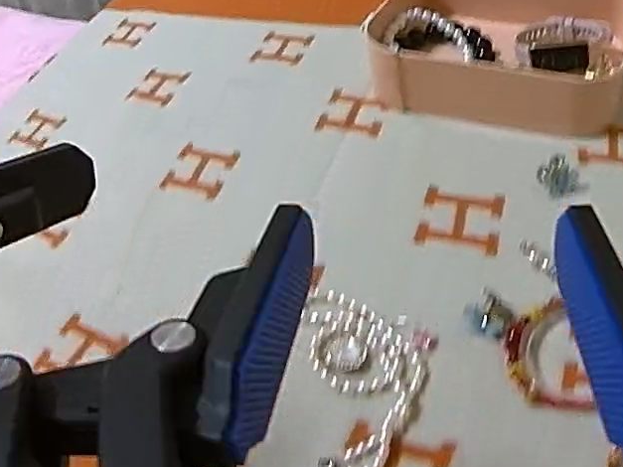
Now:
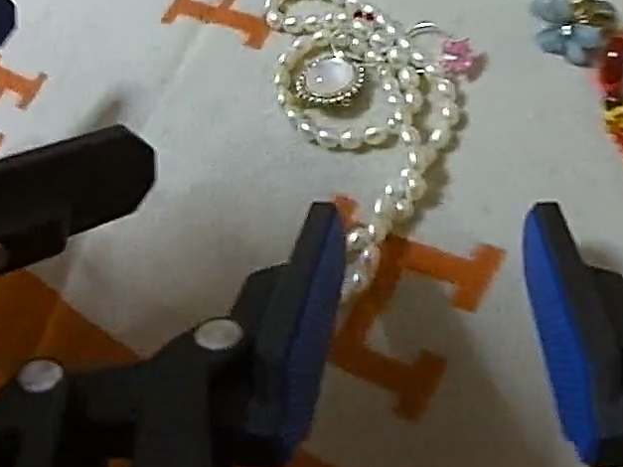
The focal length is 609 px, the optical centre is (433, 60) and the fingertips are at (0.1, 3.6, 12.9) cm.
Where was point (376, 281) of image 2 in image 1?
[386, 464]
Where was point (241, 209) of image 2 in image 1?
[297, 432]
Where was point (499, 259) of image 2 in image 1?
[455, 448]
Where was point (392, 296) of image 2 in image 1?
out of view
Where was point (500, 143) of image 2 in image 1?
[449, 387]
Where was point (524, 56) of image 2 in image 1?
[460, 337]
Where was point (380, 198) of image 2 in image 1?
[384, 421]
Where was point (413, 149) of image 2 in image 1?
[400, 393]
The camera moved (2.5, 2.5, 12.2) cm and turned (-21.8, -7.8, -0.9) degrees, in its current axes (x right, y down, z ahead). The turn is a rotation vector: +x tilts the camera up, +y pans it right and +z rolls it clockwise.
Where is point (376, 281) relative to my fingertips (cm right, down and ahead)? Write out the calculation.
In image 1: (386, 464)
Lens distortion: too large to triangulate
Estimated depth ≈ 13.7 cm
Right of the camera ≈ -1.4 cm
Down from the camera ≈ 5.2 cm
Offset = (right, down, depth) − fingertips = (-1.4, 5.2, 13.7) − (0.1, 3.6, 12.9) = (-1.5, 1.6, 0.8) cm
Between the fingers? maybe
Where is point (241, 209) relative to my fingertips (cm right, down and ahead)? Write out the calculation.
In image 1: (297, 432)
Lens distortion: too large to triangulate
Estimated depth ≈ 15.3 cm
Right of the camera ≈ -5.1 cm
Down from the camera ≈ 4.0 cm
Offset = (right, down, depth) − fingertips = (-5.1, 4.0, 15.3) − (0.1, 3.6, 12.9) = (-5.2, 0.4, 2.4) cm
Between the fingers? no
